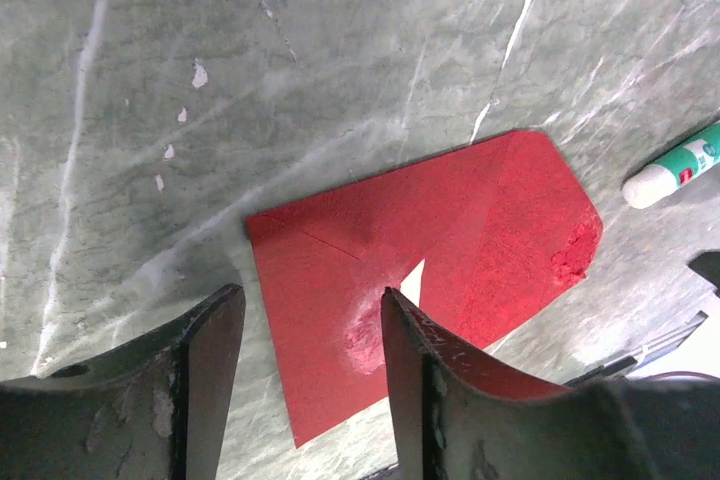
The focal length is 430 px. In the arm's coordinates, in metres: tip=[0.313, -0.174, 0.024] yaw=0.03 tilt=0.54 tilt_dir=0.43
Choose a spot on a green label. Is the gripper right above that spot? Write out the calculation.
Green label: pixel (706, 149)
Where the gripper would land: (296, 270)
Gap right in the picture ≈ 0.246 m
Gap up in the picture ≈ -0.002 m
Picture right, in the arm's axes = (cos(yaw), sin(yaw)) = (cos(0.03), sin(0.03)) = (1.000, 0.030)
Picture up, in the arm's axes = (-sin(yaw), cos(yaw)) = (-0.030, 1.000)
Move = gap right × picture right + gap up × picture up = 0.246 × (1.000, 0.030) + (-0.002) × (-0.030, 1.000) = (0.246, 0.005) m
New position = tip + move = (0.313, -0.174) + (0.246, 0.005) = (0.559, -0.169) m
Length of the move = √(0.246² + 0.005²) = 0.246 m
Lined up (within 0.02 m)? 0.246 ≥ 0.02, so no
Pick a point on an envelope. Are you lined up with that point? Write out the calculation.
Envelope: pixel (467, 229)
Where the gripper would land: (296, 270)
Gap right in the picture ≈ 0.084 m
Gap up in the picture ≈ -0.011 m (measured in the arm's xy plane; from this camera angle, the point appears above the landing spot)
Picture right, in the arm's axes = (cos(yaw), sin(yaw)) = (cos(0.03), sin(0.03)) = (1.000, 0.030)
Picture up, in the arm's axes = (-sin(yaw), cos(yaw)) = (-0.030, 1.000)
Move = gap right × picture right + gap up × picture up = 0.084 × (1.000, 0.030) + (-0.011) × (-0.030, 1.000) = (0.084, -0.008) m
New position = tip + move = (0.313, -0.174) + (0.084, -0.008) = (0.397, -0.182) m
Length of the move = √(0.084² + (-0.008)²) = 0.084 m
Lined up (within 0.02 m)? 0.084 ≥ 0.02, so no
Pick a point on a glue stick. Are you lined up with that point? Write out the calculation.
Glue stick: pixel (682, 164)
Where the gripper would land: (296, 270)
Gap right in the picture ≈ 0.227 m
Gap up in the picture ≈ -0.008 m (measured in the arm's xy plane; from this camera angle, the point appears above the landing spot)
Picture right, in the arm's axes = (cos(yaw), sin(yaw)) = (cos(0.03), sin(0.03)) = (1.000, 0.030)
Picture up, in the arm's axes = (-sin(yaw), cos(yaw)) = (-0.030, 1.000)
Move = gap right × picture right + gap up × picture up = 0.227 × (1.000, 0.030) + (-0.008) × (-0.030, 1.000) = (0.227, -0.001) m
New position = tip + move = (0.313, -0.174) + (0.227, -0.001) = (0.540, -0.175) m
Length of the move = √(0.227² + (-0.001)²) = 0.227 m
Lined up (within 0.02 m)? 0.227 ≥ 0.02, so no
